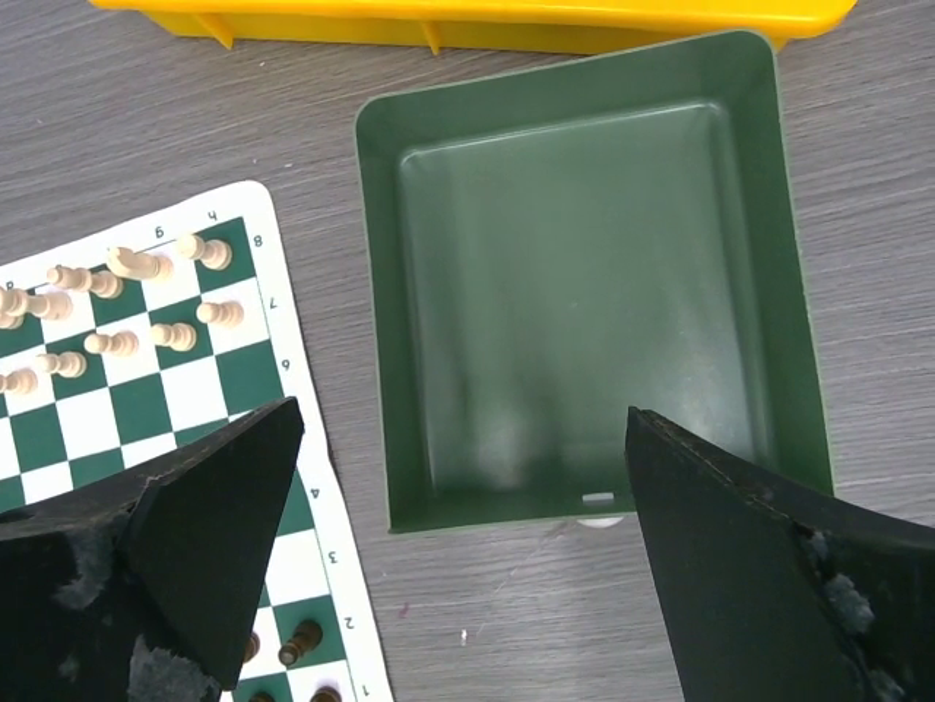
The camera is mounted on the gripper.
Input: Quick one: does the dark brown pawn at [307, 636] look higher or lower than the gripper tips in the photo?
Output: lower
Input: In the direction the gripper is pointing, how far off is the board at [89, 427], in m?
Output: 0.102 metres
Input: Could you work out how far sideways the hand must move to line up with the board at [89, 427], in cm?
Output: 22.9 centimetres left
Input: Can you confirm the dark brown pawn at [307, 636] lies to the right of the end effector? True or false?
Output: false
